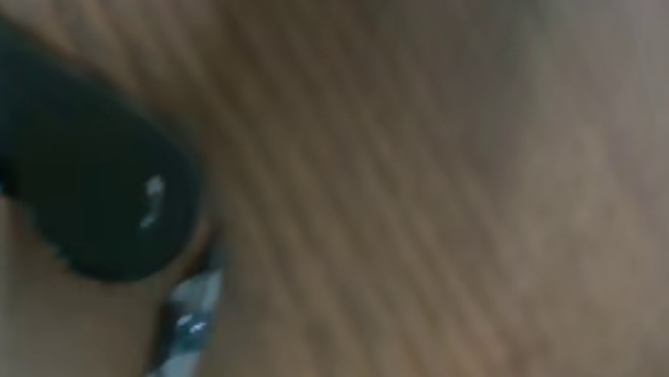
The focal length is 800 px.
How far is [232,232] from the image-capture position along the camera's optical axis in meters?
0.24

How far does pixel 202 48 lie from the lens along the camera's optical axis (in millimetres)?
235

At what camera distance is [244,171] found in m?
0.24

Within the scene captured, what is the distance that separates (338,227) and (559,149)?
0.09 m

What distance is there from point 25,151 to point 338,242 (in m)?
0.10

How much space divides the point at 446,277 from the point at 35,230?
138 mm

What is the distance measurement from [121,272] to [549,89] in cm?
16.6

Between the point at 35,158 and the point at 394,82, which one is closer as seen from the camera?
the point at 35,158

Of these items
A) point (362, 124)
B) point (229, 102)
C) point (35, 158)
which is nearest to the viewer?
point (35, 158)

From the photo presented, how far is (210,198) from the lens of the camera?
0.779ft

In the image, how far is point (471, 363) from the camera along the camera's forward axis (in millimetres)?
287

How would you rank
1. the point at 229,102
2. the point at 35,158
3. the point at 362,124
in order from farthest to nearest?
the point at 362,124, the point at 229,102, the point at 35,158

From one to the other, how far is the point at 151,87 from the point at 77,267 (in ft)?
0.19

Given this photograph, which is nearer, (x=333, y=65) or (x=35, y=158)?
(x=35, y=158)

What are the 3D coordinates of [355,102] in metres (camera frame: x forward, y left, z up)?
(0.261, -0.005, 0.027)

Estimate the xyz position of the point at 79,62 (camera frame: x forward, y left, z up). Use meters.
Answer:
(0.217, 0.071, 0.035)

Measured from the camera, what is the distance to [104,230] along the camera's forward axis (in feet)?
0.67

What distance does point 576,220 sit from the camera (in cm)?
30.6

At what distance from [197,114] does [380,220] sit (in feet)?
0.23

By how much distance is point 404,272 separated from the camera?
27.2 cm

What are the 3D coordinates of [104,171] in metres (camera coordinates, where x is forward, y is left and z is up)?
(0.205, 0.061, 0.005)

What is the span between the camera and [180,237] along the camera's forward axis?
21.5 cm
